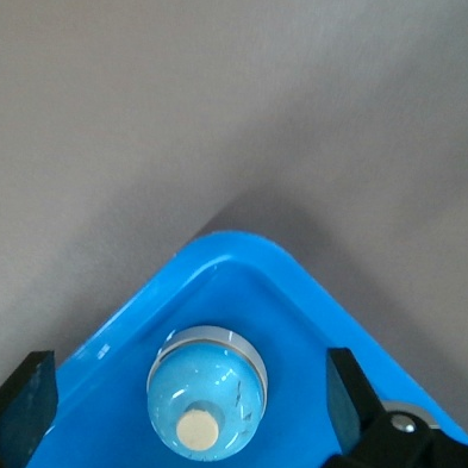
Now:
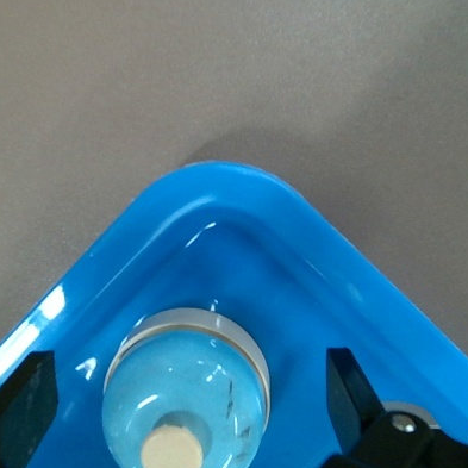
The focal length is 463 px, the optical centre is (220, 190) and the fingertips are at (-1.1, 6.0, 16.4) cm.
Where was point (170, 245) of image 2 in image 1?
[197, 283]
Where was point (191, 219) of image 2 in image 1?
[214, 269]
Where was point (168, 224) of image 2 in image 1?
[197, 274]
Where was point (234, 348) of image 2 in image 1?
[241, 356]
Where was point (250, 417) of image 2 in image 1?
[252, 406]
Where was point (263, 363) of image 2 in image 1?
[262, 367]
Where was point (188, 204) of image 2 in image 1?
[212, 260]
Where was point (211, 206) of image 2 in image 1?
[229, 261]
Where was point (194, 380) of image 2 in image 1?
[213, 379]
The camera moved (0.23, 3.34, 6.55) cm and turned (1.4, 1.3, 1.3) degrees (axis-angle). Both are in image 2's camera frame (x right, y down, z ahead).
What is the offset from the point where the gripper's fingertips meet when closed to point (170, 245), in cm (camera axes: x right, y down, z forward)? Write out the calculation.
In image 1: (197, 283)
Lens distortion: small
Without the rotation = (197, 283) rotated by (-1.4, -1.3, -1.3) degrees = (189, 296)
Parallax in y = 296 - 245 = 51 px
Pixels from centre = 296 - 190 = 106 px
Depth = (focal length × move down - pixels from centre × move ahead) / parallax = (463 × 3.34 - 106 × 6.55) / 51 = (1546.42 - 694.3) / 51 = 852.12 / 51 = 16.7 cm
Right of the camera = (x - centre x) × depth / focal length = (170 - 220) × 16.7 / 463 = -1.8 cm
Down from the camera = (y - centre y) × depth / focal length = (245 - 190) × 16.7 / 463 = 2.0 cm
From the fingertips = (right, down, depth) - fingertips = (-1.8, 2.0, 16.7) - (-1.1, 6.0, 16.4) = (-0.7, -4.0, 0.3) cm
Between the fingers? no
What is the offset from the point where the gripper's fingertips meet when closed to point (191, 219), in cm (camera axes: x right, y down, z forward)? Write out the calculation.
In image 1: (214, 269)
Lens distortion: small
Without the rotation = (214, 269) rotated by (-1.4, -1.3, -1.3) degrees = (205, 281)
Parallax in y = 281 - 219 = 62 px
Pixels from centre = 281 - 190 = 91 px
Depth = (focal length × move down - pixels from centre × move ahead) / parallax = (463 × 3.34 - 91 × 6.55) / 62 = (1546.42 - 596.05) / 62 = 950.37 / 62 = 15.3 cm
Right of the camera = (x - centre x) × depth / focal length = (191 - 220) × 15.3 / 463 = -1.0 cm
Down from the camera = (y - centre y) × depth / focal length = (219 - 190) × 15.3 / 463 = 1.0 cm
From the fingertips = (right, down, depth) - fingertips = (-1.0, 1.0, 15.3) - (-1.1, 6.0, 16.4) = (0.1, -5.0, -1.1) cm
Between the fingers? no
